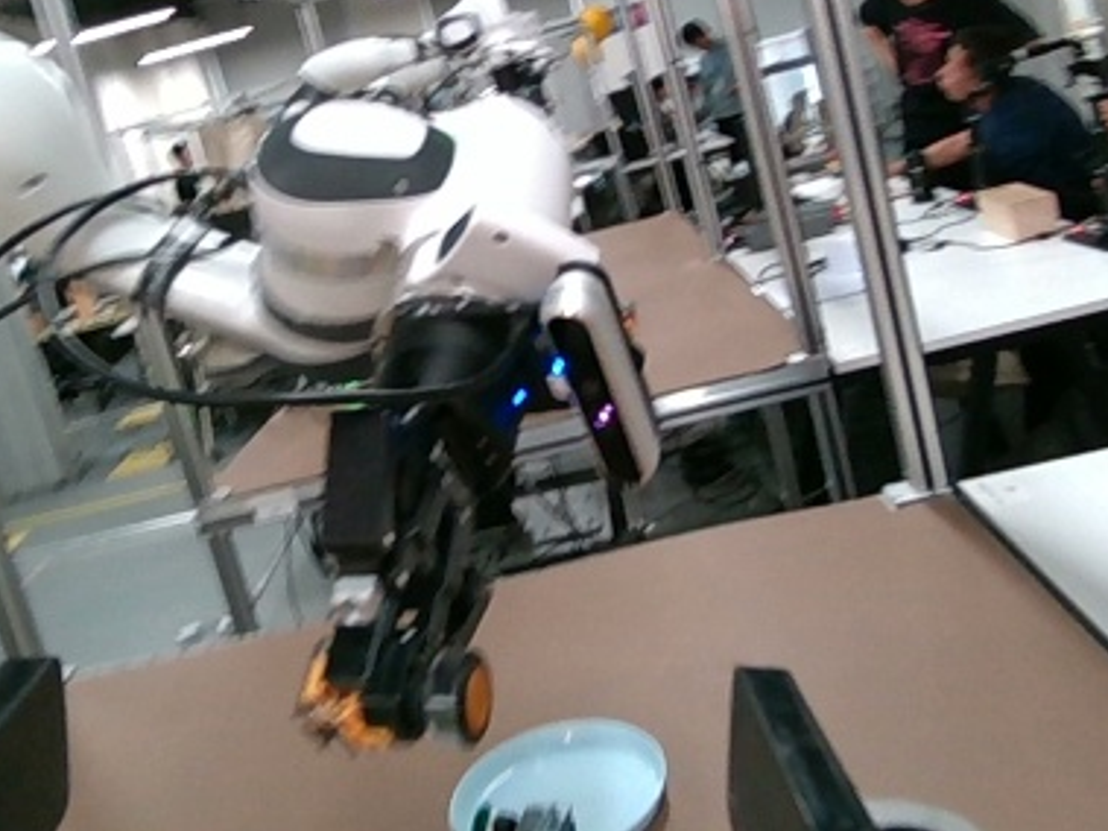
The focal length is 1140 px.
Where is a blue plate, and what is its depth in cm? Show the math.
Pixel: (559, 794)
Opposite edges: (449, 814), (667, 787)
Apparent size = sqrt((667 - 449)^2 + (814 - 787)^2) = 220 px
True size ≈ 18.5 cm
Depth = focal length * true size / apparent size = 1140 * 18.5 / 220 = 95.9 cm
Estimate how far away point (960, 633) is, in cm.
103.7
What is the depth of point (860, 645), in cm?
106.5
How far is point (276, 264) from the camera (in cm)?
59.5
